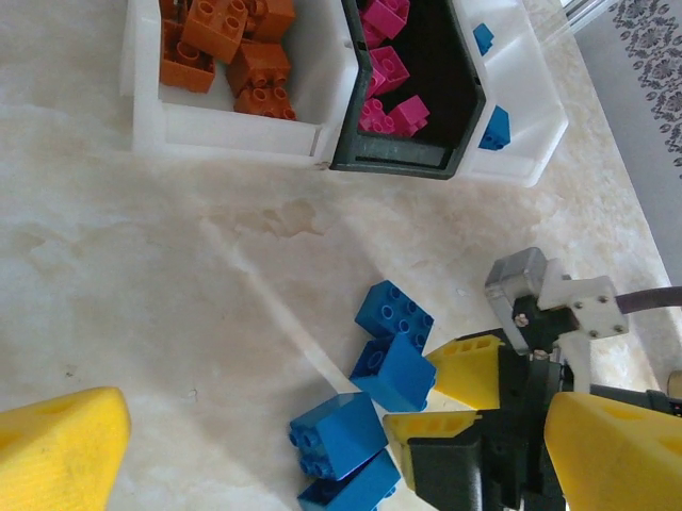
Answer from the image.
> For someone facing the camera, would it be right to tell them the blue brick located at column 339, row 433 is on their right compared to the orange-brown lego brick located at column 188, row 68?
No.
> Putting the blue lego located at column 387, row 313 and the orange-brown lego brick located at column 188, row 68 in a lunchbox without changing their sideways order in the image, on which side does the blue lego located at column 387, row 313 end up: right or left?
Right.
> Reading the picture upward from its lower edge, which comes last, the blue lego located at column 387, row 313 or the blue brick located at column 339, row 433?
The blue lego.
> If you scatter-plot the objects' pixel coordinates on matplotlib's default y-up axes without inverting them, which of the orange-brown lego brick located at column 188, row 68 or the blue brick located at column 339, row 433 is plotted lower?
The orange-brown lego brick.
> After applying np.flipud to the image, which would appear higher, the orange-brown lego brick located at column 188, row 68 or the blue lego located at column 387, row 313?
The blue lego.
